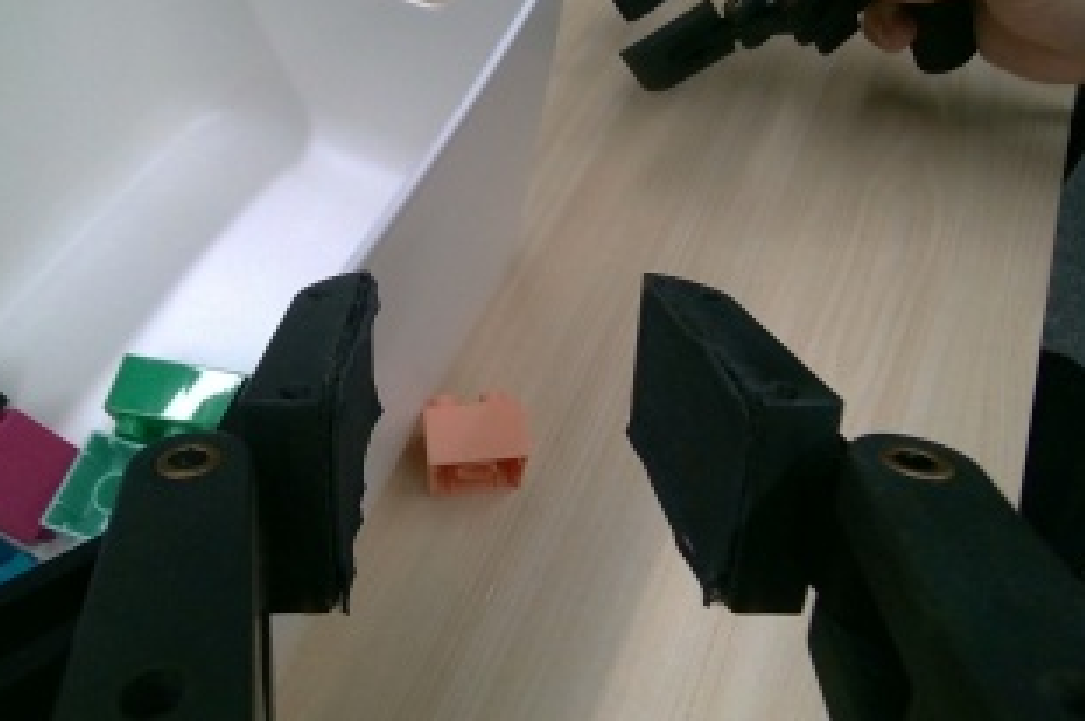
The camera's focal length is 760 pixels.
> How wide is the small orange plastic brick from the gripper's point of view? A rough figure will do.
0.03 m
> Let me know the depth of the small orange plastic brick. A rough figure will do.
0.24 m
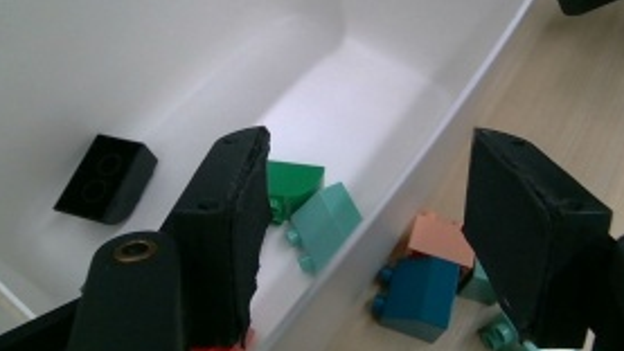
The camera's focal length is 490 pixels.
> How wide is the black brick at pixel column 104, row 178 from the gripper's point of view? A rough figure will do.
0.04 m
> Let me know the depth of the green brick at pixel column 293, row 181. A rough figure will do.
0.26 m
